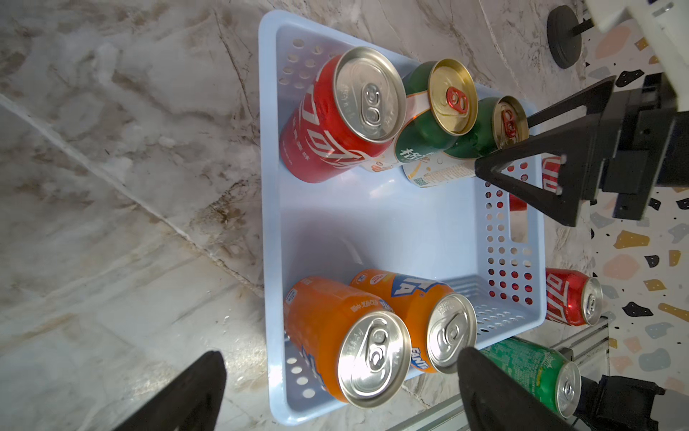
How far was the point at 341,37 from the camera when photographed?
175mm

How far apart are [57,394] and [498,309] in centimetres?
43.6

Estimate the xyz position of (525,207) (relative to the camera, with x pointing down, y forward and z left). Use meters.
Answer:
(-0.021, 0.309, -0.238)

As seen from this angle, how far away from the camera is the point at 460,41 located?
14.15 inches

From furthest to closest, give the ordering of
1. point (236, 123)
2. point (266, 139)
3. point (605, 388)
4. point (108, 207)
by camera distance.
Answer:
1. point (605, 388)
2. point (236, 123)
3. point (108, 207)
4. point (266, 139)

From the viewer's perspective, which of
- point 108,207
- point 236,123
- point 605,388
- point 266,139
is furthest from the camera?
point 605,388

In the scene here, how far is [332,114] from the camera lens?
5.59 inches

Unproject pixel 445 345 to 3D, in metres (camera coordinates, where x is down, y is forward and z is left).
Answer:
(0.081, 0.172, -0.075)

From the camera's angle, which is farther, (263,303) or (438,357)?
(263,303)

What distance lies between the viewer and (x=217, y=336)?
0.209 meters

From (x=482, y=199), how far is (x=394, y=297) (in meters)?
0.244

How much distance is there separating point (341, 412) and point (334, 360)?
17.2 cm

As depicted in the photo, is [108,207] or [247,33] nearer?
[108,207]

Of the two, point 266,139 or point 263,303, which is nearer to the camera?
point 266,139

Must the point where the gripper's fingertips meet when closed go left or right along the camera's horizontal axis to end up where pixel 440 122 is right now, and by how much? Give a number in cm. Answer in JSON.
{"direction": "right", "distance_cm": 7.2}

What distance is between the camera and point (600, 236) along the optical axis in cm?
58.8

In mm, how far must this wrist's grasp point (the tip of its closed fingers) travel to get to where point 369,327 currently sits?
54

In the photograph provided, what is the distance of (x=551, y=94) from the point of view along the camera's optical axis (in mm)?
482

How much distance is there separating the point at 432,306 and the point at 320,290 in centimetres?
8.2

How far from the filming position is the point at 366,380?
5.62 inches

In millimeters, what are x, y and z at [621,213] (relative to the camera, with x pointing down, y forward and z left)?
(-7, 164, -192)

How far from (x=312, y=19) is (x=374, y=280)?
0.260m

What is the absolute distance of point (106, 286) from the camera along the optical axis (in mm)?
177

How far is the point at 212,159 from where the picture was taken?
0.687ft

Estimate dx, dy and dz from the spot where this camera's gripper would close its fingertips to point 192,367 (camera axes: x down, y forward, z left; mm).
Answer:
(-5, -13, 51)

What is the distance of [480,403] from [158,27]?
30.2cm

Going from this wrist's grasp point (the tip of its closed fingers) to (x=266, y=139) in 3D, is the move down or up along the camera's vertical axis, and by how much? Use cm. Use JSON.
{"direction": "up", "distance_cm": 10.1}
